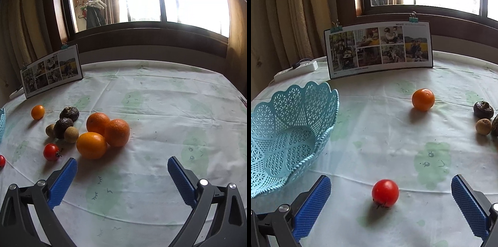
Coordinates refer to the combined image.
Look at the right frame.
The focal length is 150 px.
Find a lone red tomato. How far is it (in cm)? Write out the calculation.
Location: (385, 193)
Edge pixels: (372, 188), (398, 198)
Size in the image = sqrt((398 - 372)^2 + (198 - 188)^2) = 28 px
Actual size ≈ 2.6 cm
Distance = focal length * actual size / size in the image = 150 * 2.6 / 28 = 13.9 cm
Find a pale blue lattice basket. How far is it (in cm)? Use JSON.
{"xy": [277, 141], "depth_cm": 20.6}
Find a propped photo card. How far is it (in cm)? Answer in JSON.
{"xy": [379, 48], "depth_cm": 35.2}
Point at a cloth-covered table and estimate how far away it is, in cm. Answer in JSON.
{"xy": [392, 126], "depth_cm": 22.3}
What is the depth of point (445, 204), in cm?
13.7
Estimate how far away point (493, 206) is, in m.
0.062
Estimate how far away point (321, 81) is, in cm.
36.6
